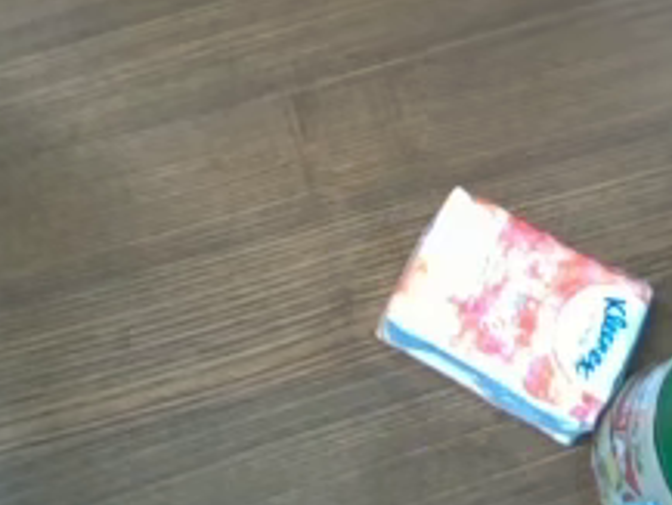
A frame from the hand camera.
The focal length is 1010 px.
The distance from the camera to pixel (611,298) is 32.0 centimeters.
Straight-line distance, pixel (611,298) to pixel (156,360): 14.8 centimeters.
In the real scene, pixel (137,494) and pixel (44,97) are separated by 14.4 centimeters, point to point.
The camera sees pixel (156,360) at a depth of 33.1 centimeters.
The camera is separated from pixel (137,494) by 31.7 centimeters.
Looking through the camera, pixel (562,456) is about 32.9 centimeters away.
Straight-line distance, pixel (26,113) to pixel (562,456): 21.9 centimeters.
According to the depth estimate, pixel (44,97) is 36.0 centimeters from the camera.
